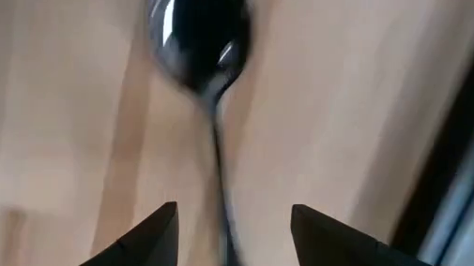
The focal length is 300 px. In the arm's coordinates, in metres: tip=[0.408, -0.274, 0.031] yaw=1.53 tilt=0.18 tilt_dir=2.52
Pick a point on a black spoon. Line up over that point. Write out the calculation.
Black spoon: at (199, 22)
Going straight down, the gripper lands at: (230, 189)
Error right in the picture ≈ -0.015 m
Error up in the picture ≈ 0.067 m
Picture right, in the arm's axes = (cos(yaw), sin(yaw)) = (cos(1.53), sin(1.53)) = (0.041, 0.999)
Picture up, in the arm's axes = (-sin(yaw), cos(yaw)) = (-0.999, 0.041)
Move = error right × picture right + error up × picture up = -0.015 × (0.041, 0.999) + 0.067 × (-0.999, 0.041) = (-0.068, -0.012) m
Target = tip + move = (0.408, -0.274) + (-0.068, -0.012) = (0.340, -0.286) m
Length of the move = √((-0.068)² + (-0.012)²) = 0.069 m
Lined up already (within 0.02 m)? 0.069 ≥ 0.02, so no
